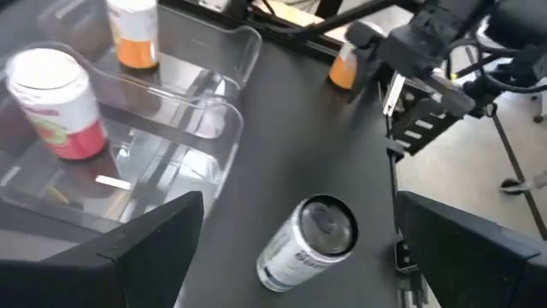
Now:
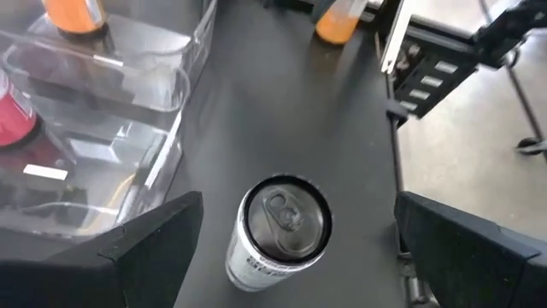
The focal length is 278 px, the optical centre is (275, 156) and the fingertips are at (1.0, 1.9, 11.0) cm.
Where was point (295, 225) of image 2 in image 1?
[333, 230]
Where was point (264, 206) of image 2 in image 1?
[313, 215]
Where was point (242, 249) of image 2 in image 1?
[293, 246]
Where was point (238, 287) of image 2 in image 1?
[268, 286]
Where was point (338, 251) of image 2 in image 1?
[347, 265]
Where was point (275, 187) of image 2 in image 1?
[319, 204]
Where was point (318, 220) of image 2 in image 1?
[346, 230]
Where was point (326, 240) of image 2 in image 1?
[353, 243]
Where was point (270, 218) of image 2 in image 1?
[316, 224]
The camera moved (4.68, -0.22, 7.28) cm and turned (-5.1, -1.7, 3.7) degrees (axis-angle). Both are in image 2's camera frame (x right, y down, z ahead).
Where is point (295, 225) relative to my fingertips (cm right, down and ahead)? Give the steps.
In image 1: (333, 230)
Lens distortion: small
Corrected for the turn = (333, 230) rotated by (5.1, 1.7, -3.7) degrees = (344, 200)
Parallax in x = 344 − 295 = 49 px
Pixels from centre = 344 − 275 = 69 px
Depth = (focal length × move right − pixels from centre × move ahead) / parallax = (278 × 4.68 − 69 × 7.28) / 49 = (1301.04 − 502.32) / 49 = 798.72 / 49 = 16.3 cm
Right of the camera = (x − centre x) × depth / focal length = (295 − 275) × 16.3 / 278 = 1.2 cm
Down from the camera = (y − centre y) × depth / focal length = (225 − 156) × 16.3 / 278 = 4.0 cm
Offset = (right, down, depth) − fingertips = (1.2, 4.0, 16.3) − (1.0, 1.9, 11.0) = (0.2, 2.1, 5.3) cm
If I closed now, would that point be between the fingertips? no
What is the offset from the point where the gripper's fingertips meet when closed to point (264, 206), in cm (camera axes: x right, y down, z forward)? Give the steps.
In image 1: (313, 215)
Lens distortion: small
Corrected for the turn = (313, 215) rotated by (5.1, 1.7, -3.7) degrees = (324, 187)
Parallax in x = 324 − 264 = 60 px
Pixels from centre = 324 − 275 = 49 px
Depth = (focal length × move right − pixels from centre × move ahead) / parallax = (278 × 4.68 − 49 × 7.28) / 60 = (1301.04 − 356.72) / 60 = 944.32 / 60 = 15.7 cm
Right of the camera = (x − centre x) × depth / focal length = (264 − 275) × 15.7 / 278 = -0.6 cm
Down from the camera = (y − centre y) × depth / focal length = (206 − 156) × 15.7 / 278 = 2.8 cm
Offset = (right, down, depth) − fingertips = (-0.6, 2.8, 15.7) − (1.0, 1.9, 11.0) = (-1.6, 0.9, 4.7) cm
If I closed now, would that point be between the fingertips? no
